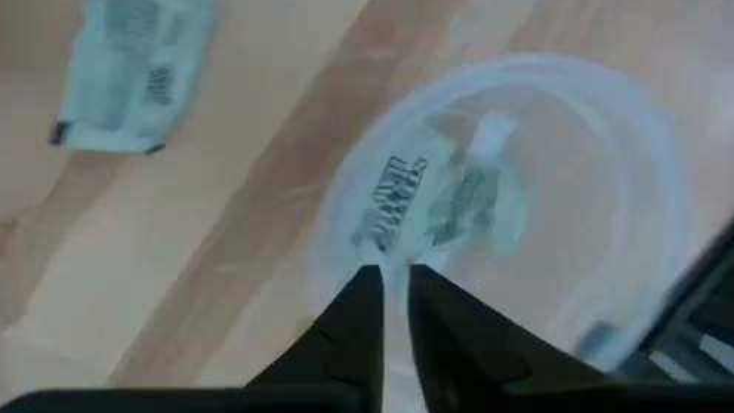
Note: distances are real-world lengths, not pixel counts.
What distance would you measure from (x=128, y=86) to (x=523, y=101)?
0.134m

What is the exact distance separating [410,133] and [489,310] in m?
0.094

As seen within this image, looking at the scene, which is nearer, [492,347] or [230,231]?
[492,347]

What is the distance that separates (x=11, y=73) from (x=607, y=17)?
7.82 inches

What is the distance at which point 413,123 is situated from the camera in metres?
0.165

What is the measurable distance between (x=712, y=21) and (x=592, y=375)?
0.189 metres

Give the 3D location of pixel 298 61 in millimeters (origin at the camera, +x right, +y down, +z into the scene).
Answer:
(-22, -47, 153)

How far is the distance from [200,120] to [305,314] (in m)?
0.083

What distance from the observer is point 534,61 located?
0.572 feet

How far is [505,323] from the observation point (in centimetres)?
7.6

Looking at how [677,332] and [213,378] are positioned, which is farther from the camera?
[677,332]

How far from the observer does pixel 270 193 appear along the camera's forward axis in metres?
0.166

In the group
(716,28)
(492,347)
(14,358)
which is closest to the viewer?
(492,347)

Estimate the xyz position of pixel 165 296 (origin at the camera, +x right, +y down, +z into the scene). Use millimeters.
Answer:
(-72, 32, 169)

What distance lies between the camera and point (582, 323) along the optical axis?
0.728ft

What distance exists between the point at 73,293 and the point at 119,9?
0.096 m

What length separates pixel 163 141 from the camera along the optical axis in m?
0.151

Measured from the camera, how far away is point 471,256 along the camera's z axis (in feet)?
0.631

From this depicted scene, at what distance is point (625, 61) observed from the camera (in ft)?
0.604

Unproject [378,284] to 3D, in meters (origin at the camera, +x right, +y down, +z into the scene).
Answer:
(0.002, 0.015, 0.094)

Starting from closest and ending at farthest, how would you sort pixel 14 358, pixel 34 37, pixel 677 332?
pixel 34 37 → pixel 14 358 → pixel 677 332

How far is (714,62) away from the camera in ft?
0.639

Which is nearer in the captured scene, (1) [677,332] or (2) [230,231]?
(2) [230,231]
